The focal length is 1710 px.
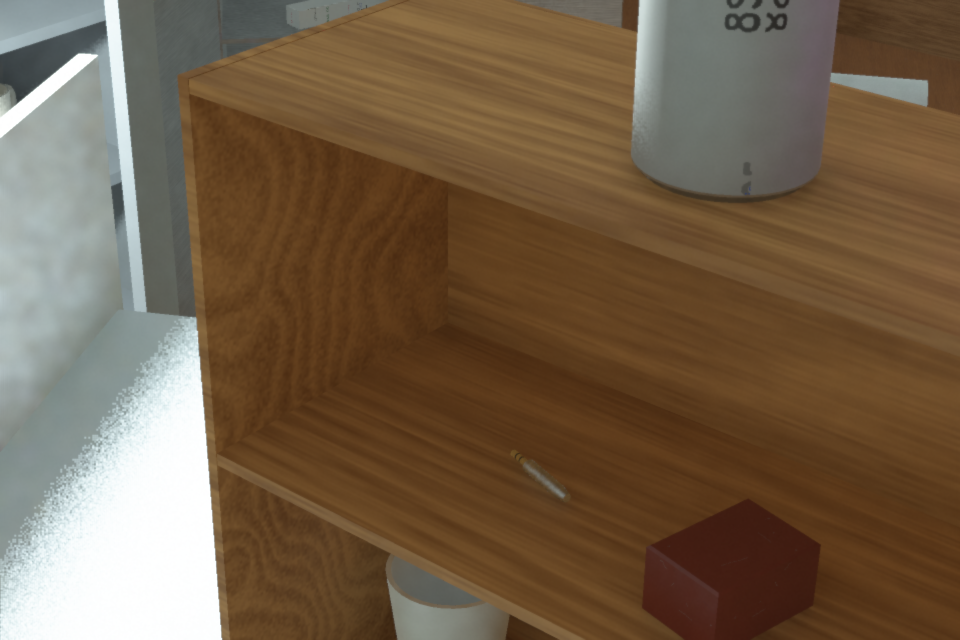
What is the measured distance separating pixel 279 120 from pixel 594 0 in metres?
2.397

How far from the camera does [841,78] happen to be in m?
0.963

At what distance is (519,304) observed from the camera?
3.058 ft

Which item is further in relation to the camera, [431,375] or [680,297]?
[431,375]

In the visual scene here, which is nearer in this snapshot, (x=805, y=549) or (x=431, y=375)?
(x=805, y=549)

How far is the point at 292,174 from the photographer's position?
0.830m

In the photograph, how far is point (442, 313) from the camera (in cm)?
96.7

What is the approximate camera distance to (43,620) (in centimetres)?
136.7

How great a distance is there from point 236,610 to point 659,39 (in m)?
0.423

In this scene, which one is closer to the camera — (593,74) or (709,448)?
(593,74)

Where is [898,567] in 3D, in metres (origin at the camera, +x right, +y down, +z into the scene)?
(0.190, 0.112, 0.773)

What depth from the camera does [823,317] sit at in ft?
2.647

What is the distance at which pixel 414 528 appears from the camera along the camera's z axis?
79.6 centimetres

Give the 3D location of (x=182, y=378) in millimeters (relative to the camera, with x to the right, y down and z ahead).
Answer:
(-297, 58, 1706)

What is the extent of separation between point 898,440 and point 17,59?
1946mm

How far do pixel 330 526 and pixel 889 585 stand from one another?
0.323 m

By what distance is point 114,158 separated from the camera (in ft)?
7.812

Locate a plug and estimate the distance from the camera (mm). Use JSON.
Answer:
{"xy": [542, 477], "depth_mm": 824}
